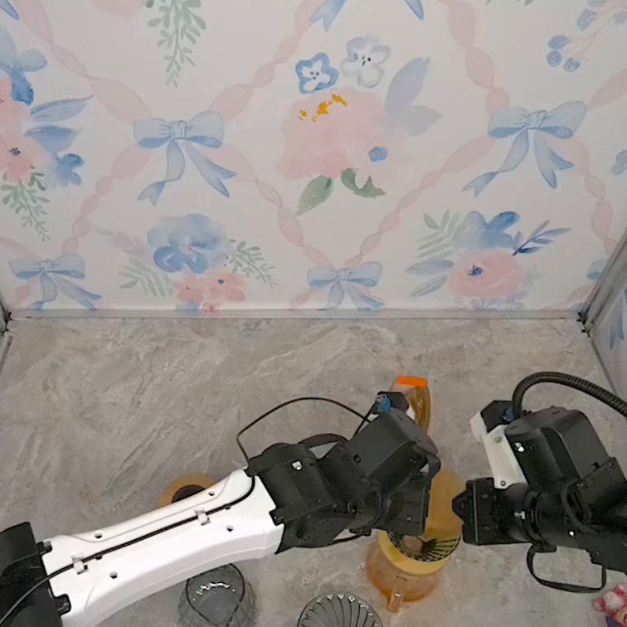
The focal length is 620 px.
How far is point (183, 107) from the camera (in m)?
0.962
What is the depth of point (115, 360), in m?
1.177
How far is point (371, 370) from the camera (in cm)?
116.4
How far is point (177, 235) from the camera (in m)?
1.147
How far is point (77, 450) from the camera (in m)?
1.046
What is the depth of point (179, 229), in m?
1.134
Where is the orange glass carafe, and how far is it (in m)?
(399, 578), 0.834 m
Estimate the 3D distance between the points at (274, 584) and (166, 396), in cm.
39.6
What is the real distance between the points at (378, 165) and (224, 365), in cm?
44.5
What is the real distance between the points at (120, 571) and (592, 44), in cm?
96.1
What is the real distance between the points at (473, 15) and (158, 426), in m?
0.788
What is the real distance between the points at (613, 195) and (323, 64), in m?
0.571
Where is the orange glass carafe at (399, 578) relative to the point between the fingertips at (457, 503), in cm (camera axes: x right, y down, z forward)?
-4.6, 12.1, 10.1
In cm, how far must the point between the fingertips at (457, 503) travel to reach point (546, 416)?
20.7
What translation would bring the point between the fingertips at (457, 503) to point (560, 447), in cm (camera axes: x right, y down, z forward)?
2.0, -9.0, -21.0
